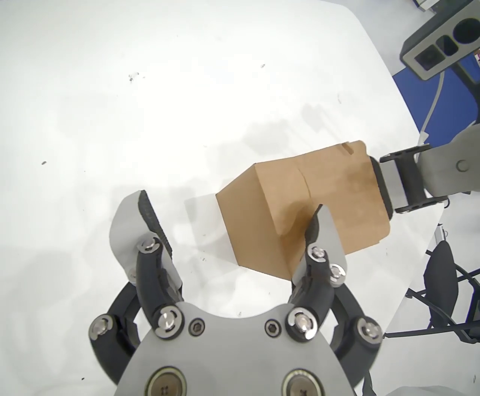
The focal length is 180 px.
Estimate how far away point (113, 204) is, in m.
0.148
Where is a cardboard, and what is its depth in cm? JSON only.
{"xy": [267, 208], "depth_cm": 11.1}
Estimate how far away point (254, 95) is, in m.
0.230
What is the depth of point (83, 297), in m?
0.129
